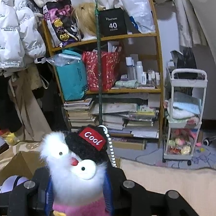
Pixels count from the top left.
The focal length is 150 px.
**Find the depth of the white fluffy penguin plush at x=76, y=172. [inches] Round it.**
4 in.

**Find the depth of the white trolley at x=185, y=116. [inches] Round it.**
28 in.

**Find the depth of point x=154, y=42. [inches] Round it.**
38 in.

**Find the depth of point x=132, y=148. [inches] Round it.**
41 in.

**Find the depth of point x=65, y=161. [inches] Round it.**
4 in.

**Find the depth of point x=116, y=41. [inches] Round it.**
34 in.

